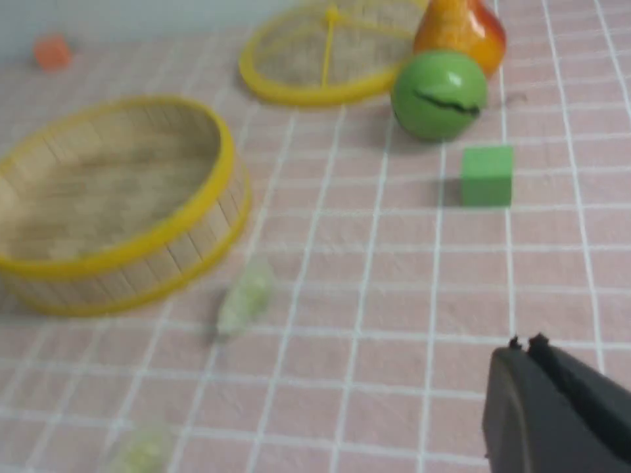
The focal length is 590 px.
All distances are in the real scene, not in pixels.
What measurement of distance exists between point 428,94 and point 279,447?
0.29 meters

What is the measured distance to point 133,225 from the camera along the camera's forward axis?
485mm

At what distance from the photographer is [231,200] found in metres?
0.48

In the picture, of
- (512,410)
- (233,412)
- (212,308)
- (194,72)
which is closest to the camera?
(512,410)

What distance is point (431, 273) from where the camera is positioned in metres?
0.44

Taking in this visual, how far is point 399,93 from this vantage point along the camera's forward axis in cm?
50.1

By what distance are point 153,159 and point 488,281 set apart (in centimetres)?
31.8

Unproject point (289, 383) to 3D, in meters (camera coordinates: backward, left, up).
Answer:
(-0.396, 0.017, -0.098)

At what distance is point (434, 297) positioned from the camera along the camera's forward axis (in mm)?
421

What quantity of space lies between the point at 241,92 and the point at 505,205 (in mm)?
328

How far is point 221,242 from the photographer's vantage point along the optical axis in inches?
18.77

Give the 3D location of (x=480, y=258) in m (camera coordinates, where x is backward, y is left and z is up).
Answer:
(-0.436, -0.119, -0.016)

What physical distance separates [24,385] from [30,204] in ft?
0.58

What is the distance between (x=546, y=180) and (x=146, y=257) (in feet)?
1.02

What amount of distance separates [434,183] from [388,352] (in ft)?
0.54

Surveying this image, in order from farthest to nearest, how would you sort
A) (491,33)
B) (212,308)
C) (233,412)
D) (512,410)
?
(491,33) → (212,308) → (233,412) → (512,410)

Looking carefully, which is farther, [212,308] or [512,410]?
[212,308]

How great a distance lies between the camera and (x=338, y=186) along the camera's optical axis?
1.703 feet

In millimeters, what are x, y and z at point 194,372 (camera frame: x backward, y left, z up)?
(-416, 85, -96)

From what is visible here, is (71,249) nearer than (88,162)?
Yes

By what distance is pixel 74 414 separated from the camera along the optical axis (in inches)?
16.05

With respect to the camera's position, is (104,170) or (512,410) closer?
(512,410)

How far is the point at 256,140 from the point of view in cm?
59.1
